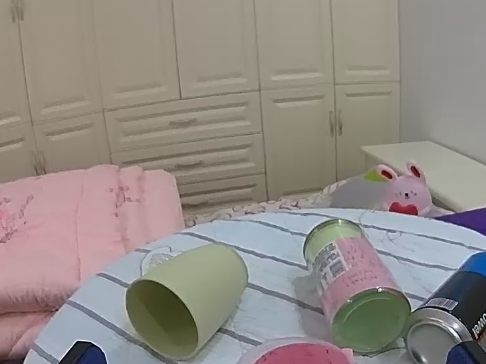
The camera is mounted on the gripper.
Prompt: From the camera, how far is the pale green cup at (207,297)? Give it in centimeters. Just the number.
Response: 32.3

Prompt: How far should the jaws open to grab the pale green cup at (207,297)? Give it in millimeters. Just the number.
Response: 71

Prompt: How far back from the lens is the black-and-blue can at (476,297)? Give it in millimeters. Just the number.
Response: 280

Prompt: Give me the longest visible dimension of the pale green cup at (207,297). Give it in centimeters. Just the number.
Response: 11.7

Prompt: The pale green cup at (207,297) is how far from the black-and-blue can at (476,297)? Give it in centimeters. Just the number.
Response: 21.1

